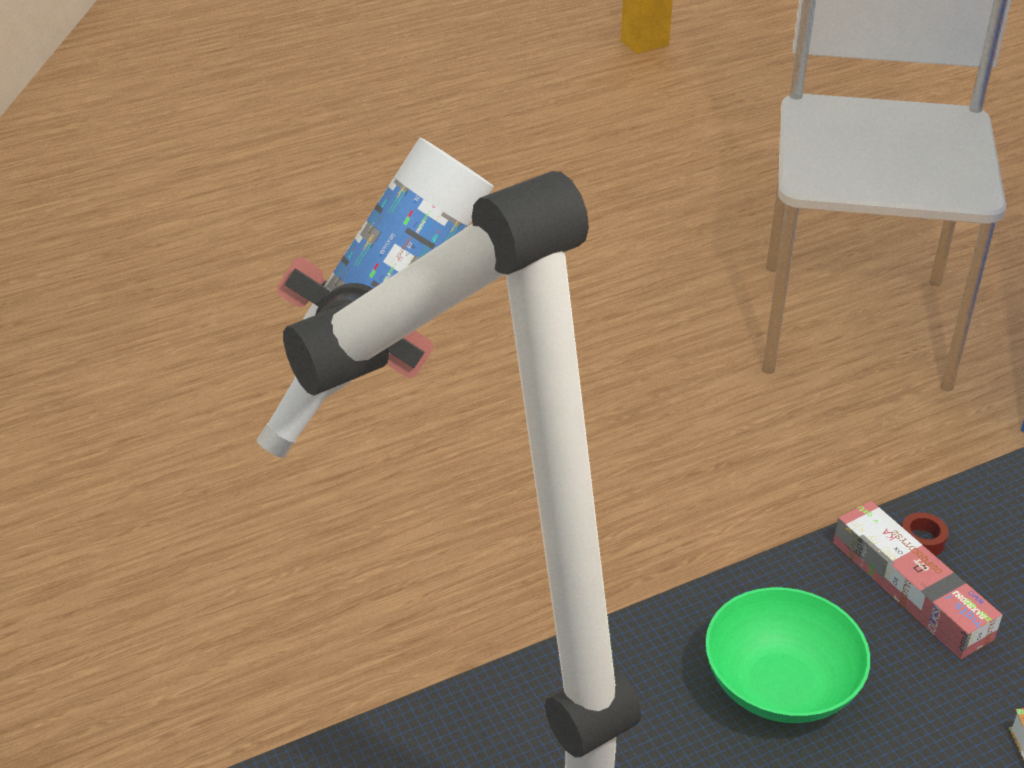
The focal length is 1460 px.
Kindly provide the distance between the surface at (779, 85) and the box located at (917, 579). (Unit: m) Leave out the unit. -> 2.89
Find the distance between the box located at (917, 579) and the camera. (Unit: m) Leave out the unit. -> 1.47
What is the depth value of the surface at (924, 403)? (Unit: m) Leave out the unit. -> 3.10
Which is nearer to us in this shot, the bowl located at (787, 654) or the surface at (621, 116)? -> bowl located at (787, 654)
